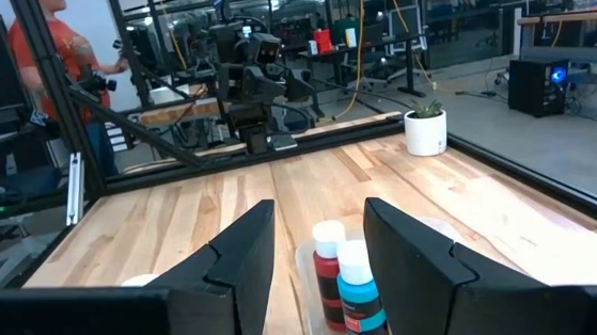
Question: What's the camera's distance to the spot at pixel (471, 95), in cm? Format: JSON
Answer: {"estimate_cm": 415.4}

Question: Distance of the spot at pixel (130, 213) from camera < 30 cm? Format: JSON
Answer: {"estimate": false}

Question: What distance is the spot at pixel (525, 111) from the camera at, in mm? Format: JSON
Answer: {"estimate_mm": 3267}

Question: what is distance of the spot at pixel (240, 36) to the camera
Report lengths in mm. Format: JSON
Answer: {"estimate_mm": 626}

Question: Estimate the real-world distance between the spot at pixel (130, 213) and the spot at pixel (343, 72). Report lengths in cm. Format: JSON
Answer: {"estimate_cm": 438.7}

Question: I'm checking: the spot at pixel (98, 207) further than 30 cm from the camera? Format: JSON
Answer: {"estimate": true}

